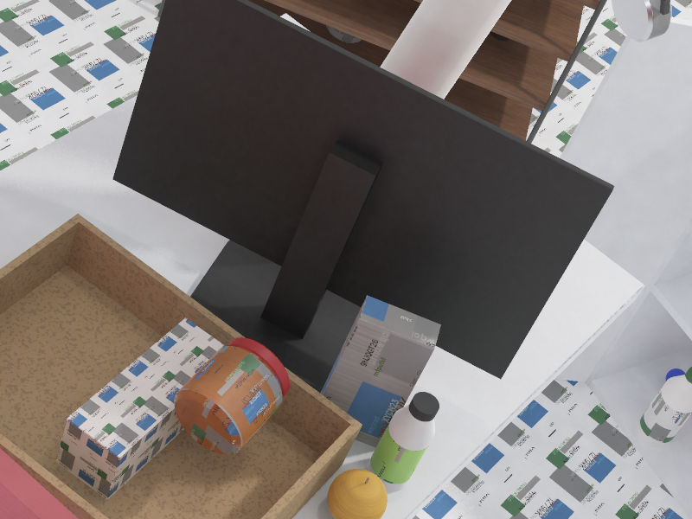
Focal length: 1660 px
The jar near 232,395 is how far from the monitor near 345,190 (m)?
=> approximately 0.26 metres
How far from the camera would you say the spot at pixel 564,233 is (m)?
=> approximately 1.73 metres
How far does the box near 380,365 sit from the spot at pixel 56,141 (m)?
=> approximately 0.54 metres
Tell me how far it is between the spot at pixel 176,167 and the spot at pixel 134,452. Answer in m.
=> approximately 0.35 metres
